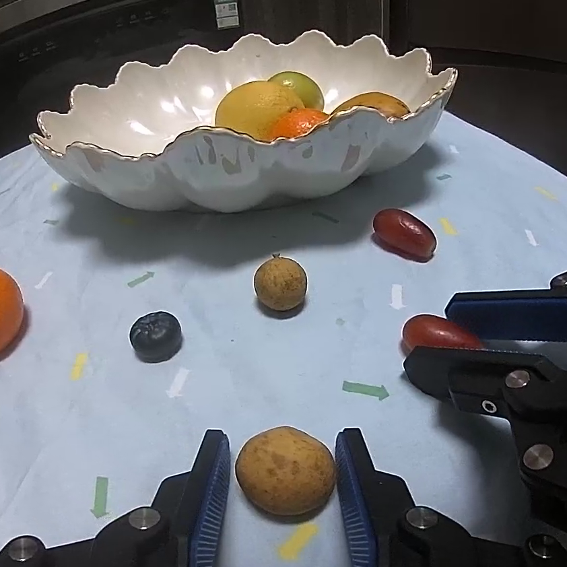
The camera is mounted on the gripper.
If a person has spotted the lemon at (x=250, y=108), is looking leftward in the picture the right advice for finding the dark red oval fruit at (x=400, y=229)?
no
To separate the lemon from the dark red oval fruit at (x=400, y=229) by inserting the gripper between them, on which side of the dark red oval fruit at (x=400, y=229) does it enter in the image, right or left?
left
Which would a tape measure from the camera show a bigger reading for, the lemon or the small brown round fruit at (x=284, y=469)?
the lemon
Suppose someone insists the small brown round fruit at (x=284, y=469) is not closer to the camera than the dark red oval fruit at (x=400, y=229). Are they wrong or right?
wrong
